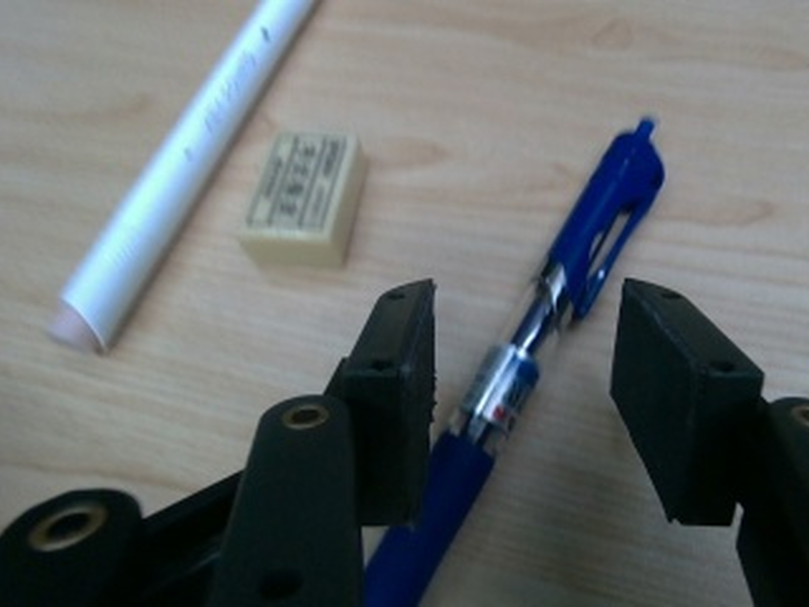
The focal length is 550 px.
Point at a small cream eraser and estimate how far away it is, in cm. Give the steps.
Location: (304, 201)
Edge pixels: (288, 263), (320, 135)
Size in the image = √((320 − 288)² + (263 − 135)²) = 132 px
Real size ≈ 3.3 cm
Depth = focal length × real size ÷ size in the image = 550 × 3.3 ÷ 132 = 13.8 cm
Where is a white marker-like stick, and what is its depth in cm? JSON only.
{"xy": [193, 153], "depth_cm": 13.8}
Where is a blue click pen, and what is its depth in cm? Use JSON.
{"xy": [595, 221], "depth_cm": 12.4}
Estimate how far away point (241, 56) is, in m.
0.154
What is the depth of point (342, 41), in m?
0.172
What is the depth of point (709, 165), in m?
0.142
